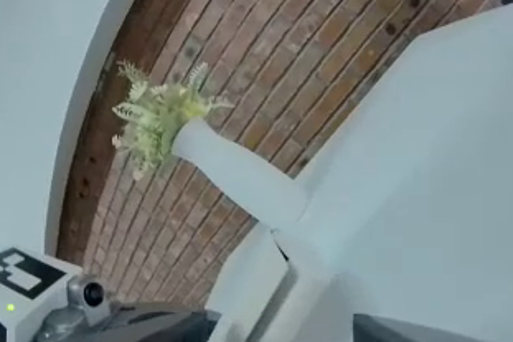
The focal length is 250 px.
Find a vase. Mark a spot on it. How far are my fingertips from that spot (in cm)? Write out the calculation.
Where the fingertips would meet: at (258, 308), depth ~ 10.7 cm
Vase: at (243, 175), depth ~ 39.7 cm
Ahead = object depth - fingertip depth = 39.7 - 10.7 = 29.0 cm
Right of the fingertips ~ -4.3 cm
Down from the fingertips ~ -7.8 cm
Total distance = sqrt(ahead**2 + right**2 + down**2) = sqrt(29.0**2 + (-4.3)**2 + (-7.8)**2) = 30.3 cm
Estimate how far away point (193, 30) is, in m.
0.63
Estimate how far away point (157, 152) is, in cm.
36.6
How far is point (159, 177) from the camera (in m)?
0.84
